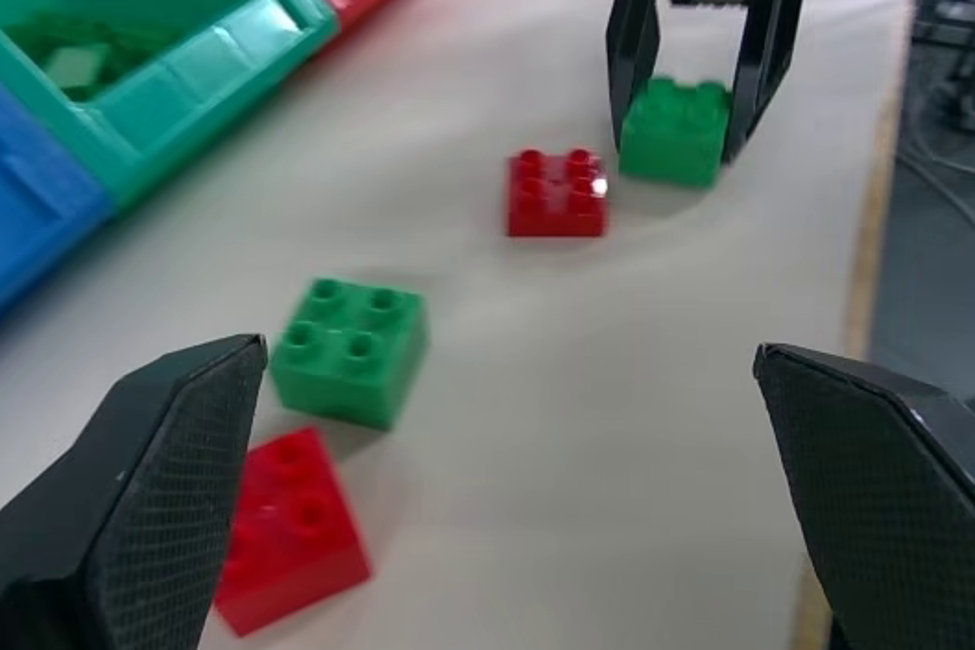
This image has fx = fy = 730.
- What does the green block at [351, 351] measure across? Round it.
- About 0.04 metres.
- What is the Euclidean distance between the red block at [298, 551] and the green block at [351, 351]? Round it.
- About 0.05 metres.
